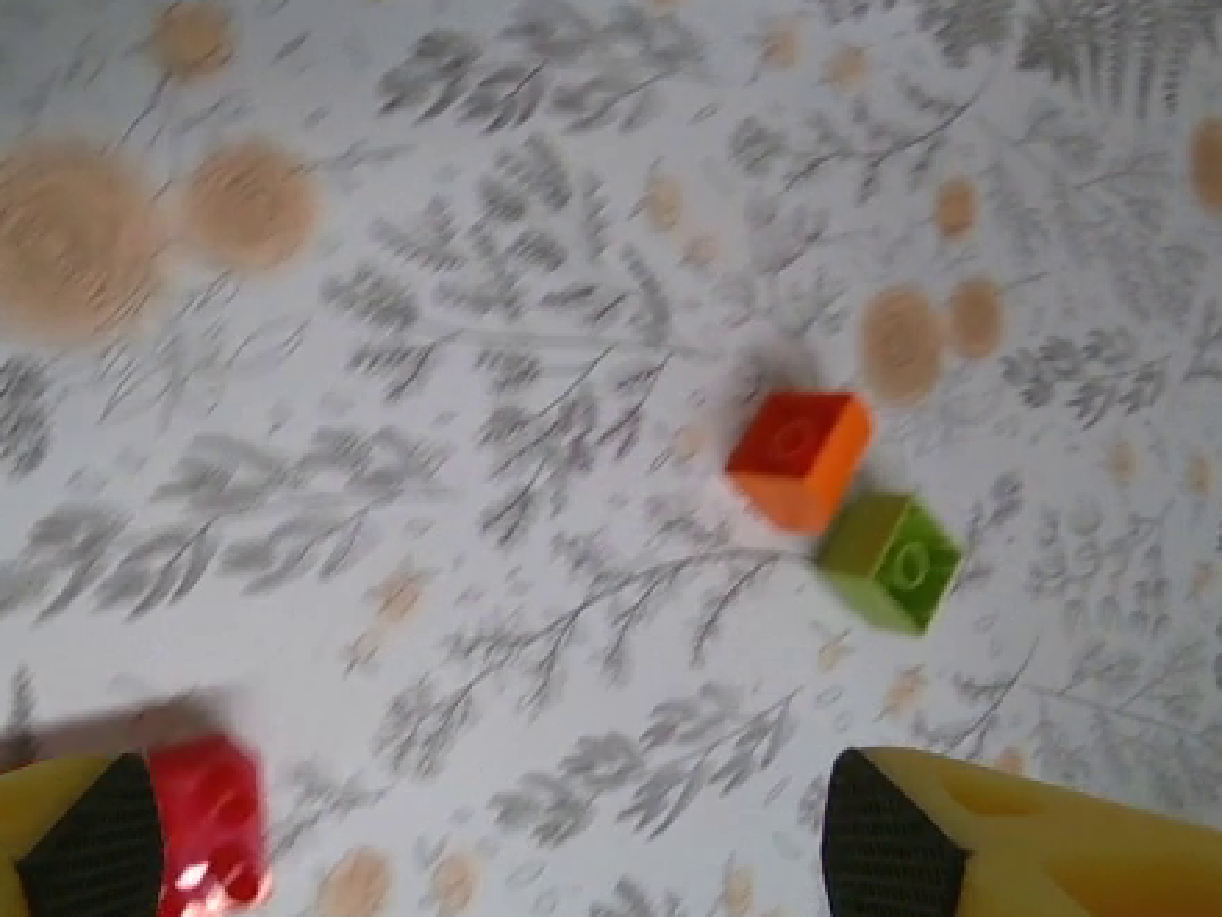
[request] is the green lego at (x=890, y=557) down or up from the red lego at (x=204, y=779) in the frame
[reply] Up
[request] To put the green lego at (x=890, y=557) where the red lego at (x=204, y=779) is, should it go right or left in the photo?
[reply] Left
[request] which way does the orange brick at (x=798, y=459) need to move to get to the red lego at (x=204, y=779)? left or right?
[reply] Left
[request] To get the red lego at (x=204, y=779) to the orange brick at (x=798, y=459), which way does it have to go in the frame: down or up?
[reply] Up
[request] Considering the gripper fingers open to 1 cm, is the orange brick at (x=798, y=459) too wide to fit between them?
[reply] Yes
